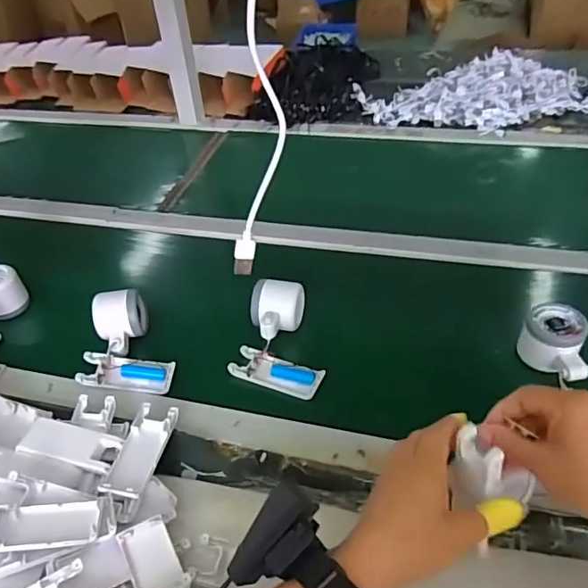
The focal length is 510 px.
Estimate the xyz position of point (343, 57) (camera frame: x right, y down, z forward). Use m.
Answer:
(0.111, -0.529, 1.227)

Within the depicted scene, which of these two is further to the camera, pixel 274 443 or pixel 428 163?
pixel 428 163

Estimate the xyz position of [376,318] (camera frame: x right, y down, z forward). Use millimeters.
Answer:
(140, 45, 880)

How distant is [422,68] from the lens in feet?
3.920

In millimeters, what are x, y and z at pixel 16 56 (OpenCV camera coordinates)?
(-691, -584, 1314)

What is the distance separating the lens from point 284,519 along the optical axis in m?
0.319

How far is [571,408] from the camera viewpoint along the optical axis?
0.343 m

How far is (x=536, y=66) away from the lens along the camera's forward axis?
3.508 feet

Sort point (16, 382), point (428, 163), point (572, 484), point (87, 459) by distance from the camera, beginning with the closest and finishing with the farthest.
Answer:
point (572, 484), point (87, 459), point (16, 382), point (428, 163)

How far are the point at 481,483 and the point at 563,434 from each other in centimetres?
6.5

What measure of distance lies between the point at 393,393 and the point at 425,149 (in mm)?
445

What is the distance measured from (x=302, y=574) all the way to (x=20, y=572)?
0.790 ft

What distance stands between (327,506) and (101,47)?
4.090ft

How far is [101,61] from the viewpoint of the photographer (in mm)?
1205

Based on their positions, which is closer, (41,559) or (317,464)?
(41,559)

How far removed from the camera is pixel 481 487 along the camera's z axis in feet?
1.184

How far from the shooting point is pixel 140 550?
15.62 inches

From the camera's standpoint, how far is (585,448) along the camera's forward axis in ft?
1.068

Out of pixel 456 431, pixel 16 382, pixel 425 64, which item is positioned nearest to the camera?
pixel 456 431

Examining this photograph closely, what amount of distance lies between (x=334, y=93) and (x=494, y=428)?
0.890 m

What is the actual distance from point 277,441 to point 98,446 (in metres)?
0.175

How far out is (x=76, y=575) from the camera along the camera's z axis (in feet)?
1.243

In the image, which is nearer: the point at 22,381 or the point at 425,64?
the point at 22,381
